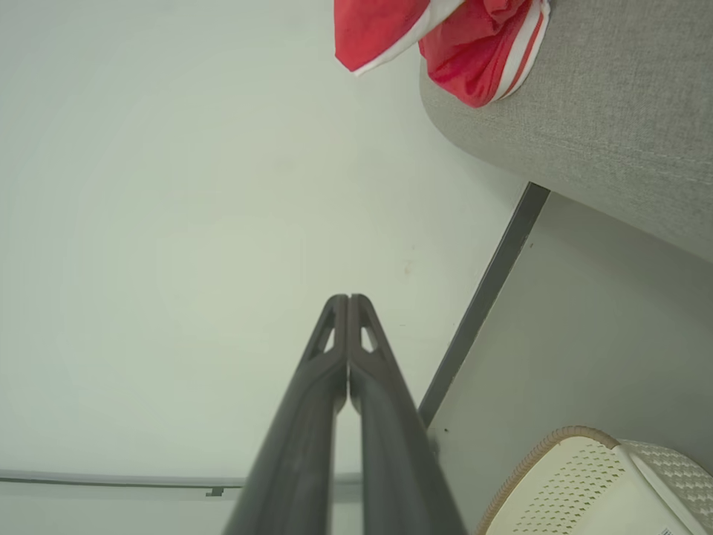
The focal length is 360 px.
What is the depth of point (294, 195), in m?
0.564
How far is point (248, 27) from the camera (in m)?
0.442
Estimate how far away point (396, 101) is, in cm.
51.8
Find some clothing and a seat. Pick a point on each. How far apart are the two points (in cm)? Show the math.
Clothing: pixel (468, 44), depth ≈ 24.1 cm
Seat: pixel (668, 149), depth ≈ 15.6 cm
Difference in the image plane ≈ 12.3 cm
Depth difference = 24.1 − 15.6 = 8.5 cm
Straight-line distance = √(difference in the image plane² + depth difference²) = √(12.3² + 8.5²) = 15.0 cm
